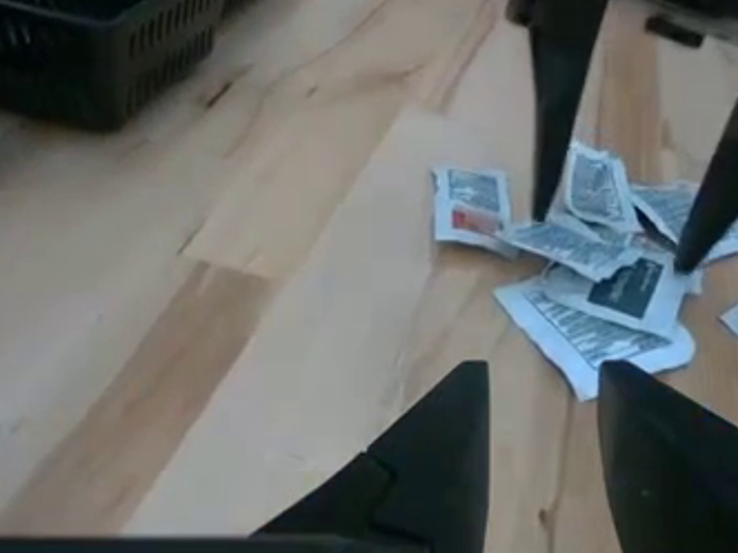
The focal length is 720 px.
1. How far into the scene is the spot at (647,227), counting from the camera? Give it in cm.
29.2 centimeters
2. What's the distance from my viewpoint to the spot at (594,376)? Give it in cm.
21.9 centimeters
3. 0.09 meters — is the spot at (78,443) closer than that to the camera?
No
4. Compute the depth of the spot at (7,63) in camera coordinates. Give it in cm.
28.3 centimeters
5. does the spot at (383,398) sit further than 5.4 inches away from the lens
Yes
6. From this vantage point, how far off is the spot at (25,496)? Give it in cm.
17.9 centimeters
